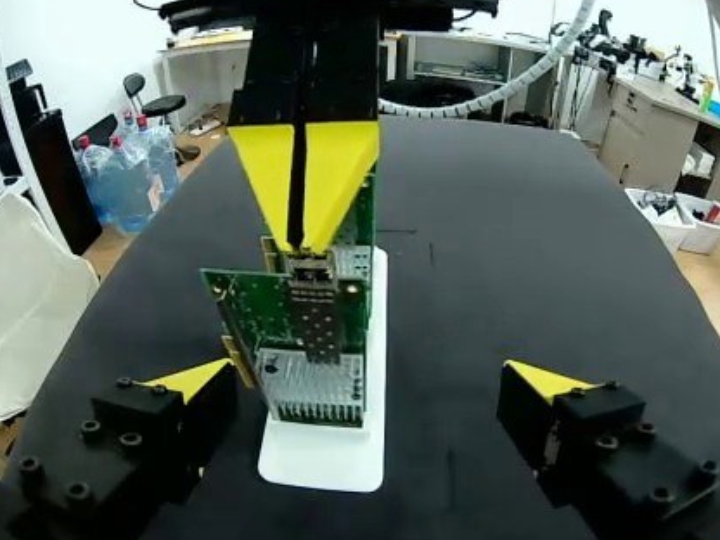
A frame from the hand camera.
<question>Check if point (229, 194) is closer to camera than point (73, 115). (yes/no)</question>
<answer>yes</answer>
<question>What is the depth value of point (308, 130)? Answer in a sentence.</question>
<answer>I'd estimate 0.104 m.</answer>
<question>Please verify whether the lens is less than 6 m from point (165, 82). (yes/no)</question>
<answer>yes</answer>
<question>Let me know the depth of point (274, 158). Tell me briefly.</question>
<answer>Somewhere near 0.106 m.</answer>
